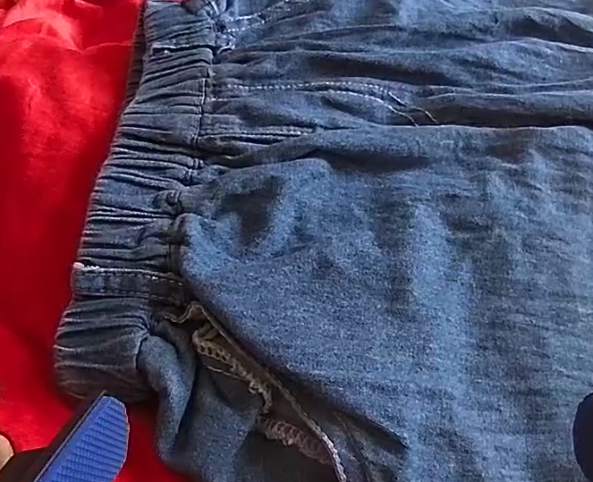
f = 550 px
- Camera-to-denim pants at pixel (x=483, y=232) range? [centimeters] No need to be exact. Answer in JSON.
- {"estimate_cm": 19}
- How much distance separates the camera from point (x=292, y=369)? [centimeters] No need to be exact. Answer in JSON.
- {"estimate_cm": 15}
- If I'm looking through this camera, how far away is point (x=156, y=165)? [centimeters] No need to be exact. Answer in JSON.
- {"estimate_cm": 20}
